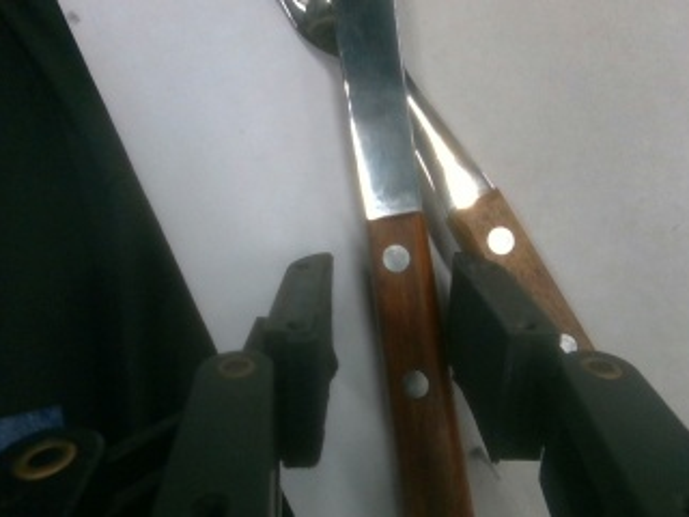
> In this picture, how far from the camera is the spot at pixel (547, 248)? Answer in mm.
116
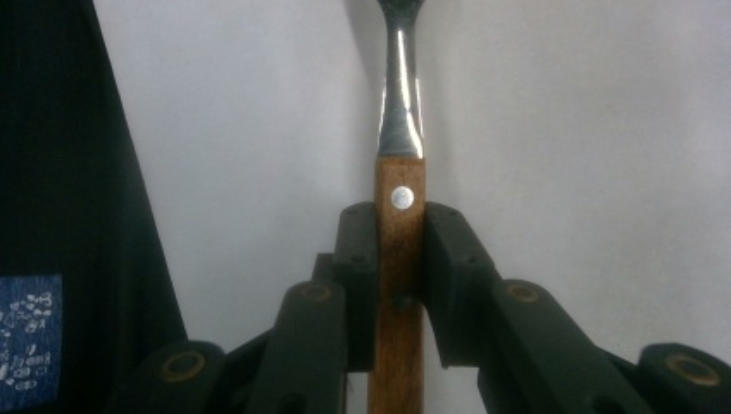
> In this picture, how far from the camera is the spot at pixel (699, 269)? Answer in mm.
125
